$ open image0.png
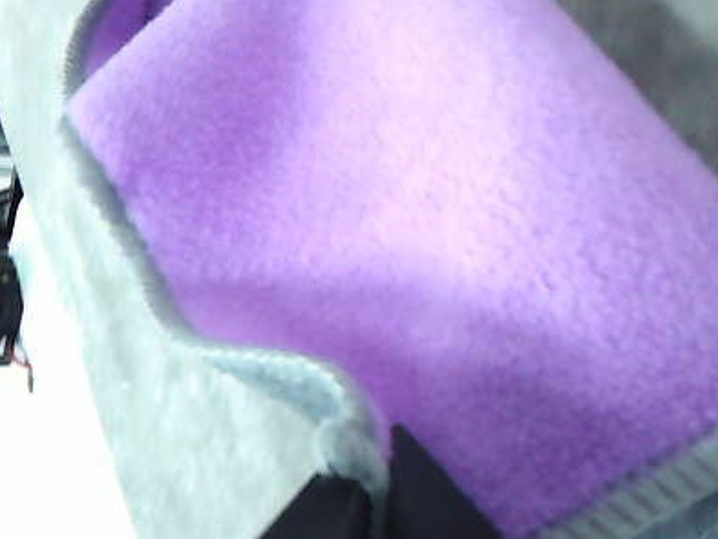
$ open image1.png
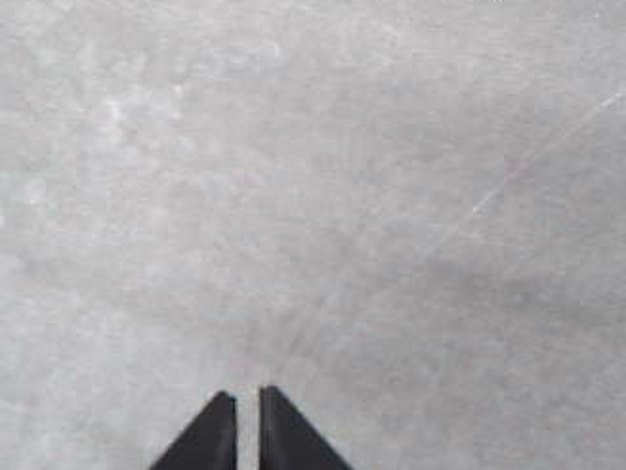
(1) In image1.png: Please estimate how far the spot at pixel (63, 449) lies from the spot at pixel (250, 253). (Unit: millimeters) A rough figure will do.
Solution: Approx. 98 mm.
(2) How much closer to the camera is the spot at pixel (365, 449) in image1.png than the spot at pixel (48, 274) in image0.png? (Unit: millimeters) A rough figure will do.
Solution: 172 mm.
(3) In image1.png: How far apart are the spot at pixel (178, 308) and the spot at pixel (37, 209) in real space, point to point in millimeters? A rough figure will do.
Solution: Approx. 73 mm.
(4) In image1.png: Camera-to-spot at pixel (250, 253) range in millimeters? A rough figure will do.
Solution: Approx. 328 mm.
